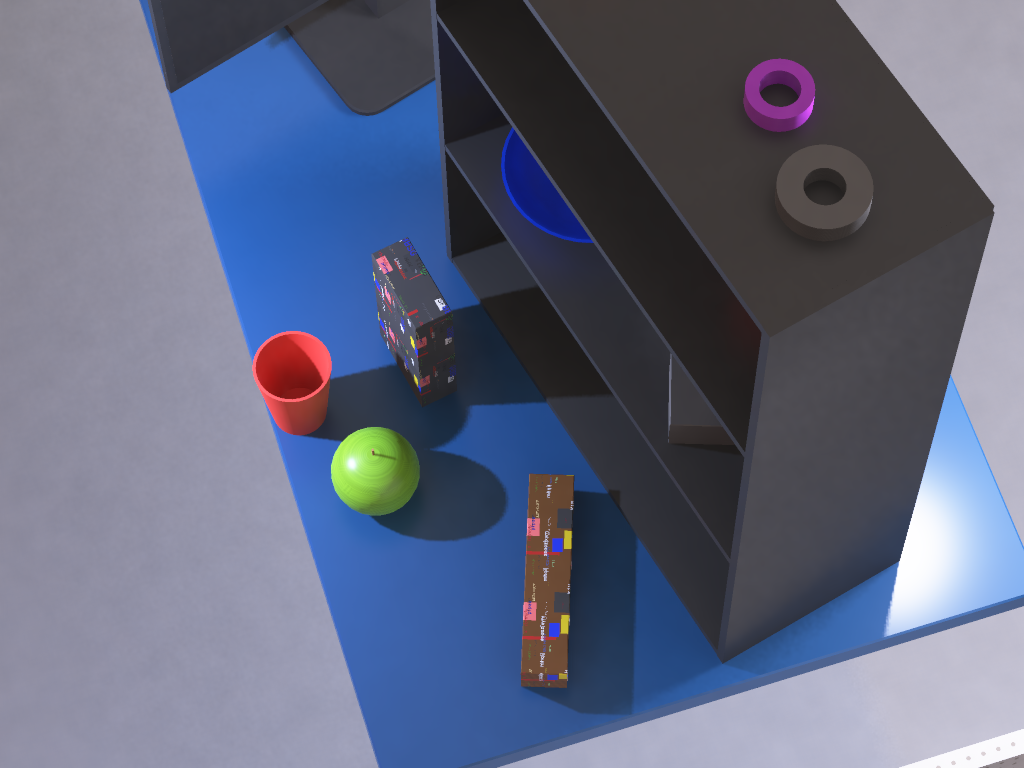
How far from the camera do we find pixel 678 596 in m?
2.854

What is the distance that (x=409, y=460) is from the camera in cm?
285.1

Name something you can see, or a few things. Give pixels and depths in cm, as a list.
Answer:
- box [415,321]: 279.6 cm

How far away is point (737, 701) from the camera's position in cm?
378.4

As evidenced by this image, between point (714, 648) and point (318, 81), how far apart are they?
2.407ft

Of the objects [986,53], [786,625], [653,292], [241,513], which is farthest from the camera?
[986,53]

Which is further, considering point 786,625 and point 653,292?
point 786,625

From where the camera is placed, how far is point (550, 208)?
9.080ft

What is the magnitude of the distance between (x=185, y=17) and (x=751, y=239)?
0.834m

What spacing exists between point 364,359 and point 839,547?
0.529m

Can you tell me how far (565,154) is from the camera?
8.338 feet

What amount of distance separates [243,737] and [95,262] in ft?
2.320

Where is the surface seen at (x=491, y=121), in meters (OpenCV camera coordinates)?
(-0.019, -0.244, 2.814)

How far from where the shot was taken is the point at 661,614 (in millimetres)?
2849

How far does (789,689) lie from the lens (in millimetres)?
3790

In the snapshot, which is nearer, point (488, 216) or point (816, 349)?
point (816, 349)

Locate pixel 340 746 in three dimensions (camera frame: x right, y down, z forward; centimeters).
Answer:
(-21.3, 45.0, 376.5)

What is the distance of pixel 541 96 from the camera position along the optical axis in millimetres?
2566
